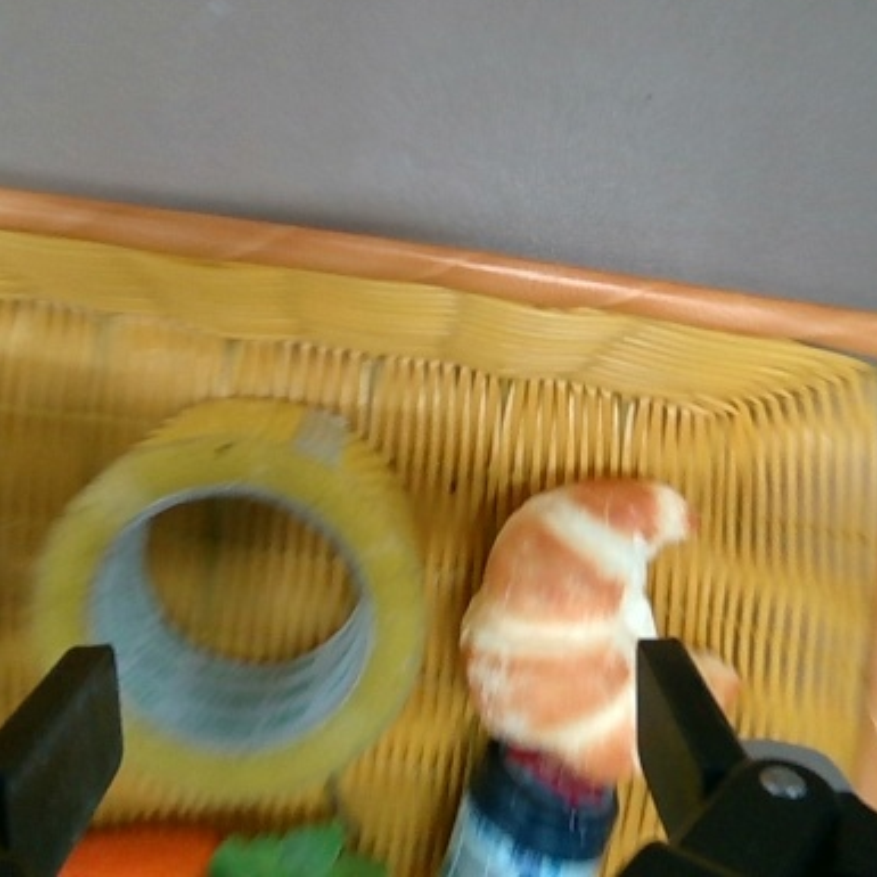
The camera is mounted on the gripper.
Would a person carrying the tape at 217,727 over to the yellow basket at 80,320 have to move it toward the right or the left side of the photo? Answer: left
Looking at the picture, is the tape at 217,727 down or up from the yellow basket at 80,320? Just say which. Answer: down
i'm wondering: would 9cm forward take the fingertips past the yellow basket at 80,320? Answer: no
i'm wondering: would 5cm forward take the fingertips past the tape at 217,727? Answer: no
